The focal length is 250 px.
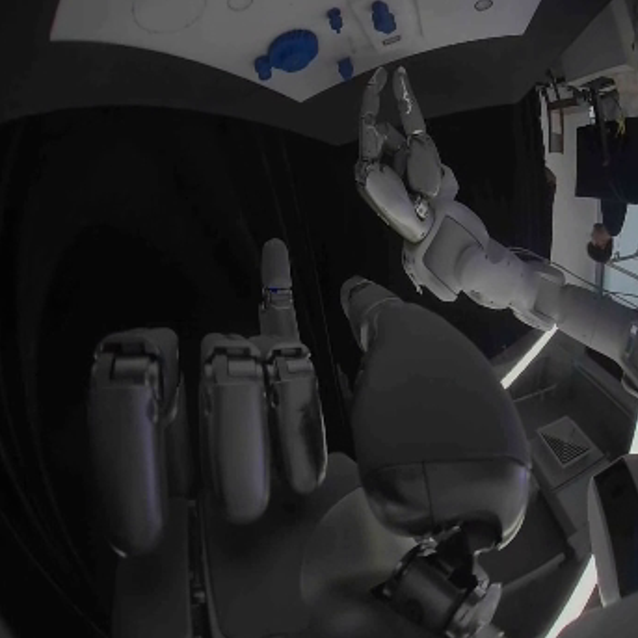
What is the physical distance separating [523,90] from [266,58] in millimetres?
645

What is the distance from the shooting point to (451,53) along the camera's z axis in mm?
280

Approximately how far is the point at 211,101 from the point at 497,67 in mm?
530

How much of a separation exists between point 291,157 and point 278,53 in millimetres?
663

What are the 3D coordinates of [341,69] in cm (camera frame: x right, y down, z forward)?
(3.0, -29.2, 29.3)

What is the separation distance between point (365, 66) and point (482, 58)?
0.224 meters

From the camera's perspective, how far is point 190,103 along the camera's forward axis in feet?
0.923

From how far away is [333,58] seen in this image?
279mm

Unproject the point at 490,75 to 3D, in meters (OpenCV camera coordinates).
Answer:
(0.355, -0.408, 0.347)

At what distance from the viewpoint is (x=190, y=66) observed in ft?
0.678

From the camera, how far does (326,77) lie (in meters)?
0.329

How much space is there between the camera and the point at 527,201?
129.3 centimetres

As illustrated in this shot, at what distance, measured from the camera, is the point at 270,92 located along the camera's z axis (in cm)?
33.8

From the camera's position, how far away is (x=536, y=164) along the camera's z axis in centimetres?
124.9

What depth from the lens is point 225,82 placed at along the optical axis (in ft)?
0.882

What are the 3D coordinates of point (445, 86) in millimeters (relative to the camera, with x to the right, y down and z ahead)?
(277, -412, 414)

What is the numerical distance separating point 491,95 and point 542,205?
59.54 inches
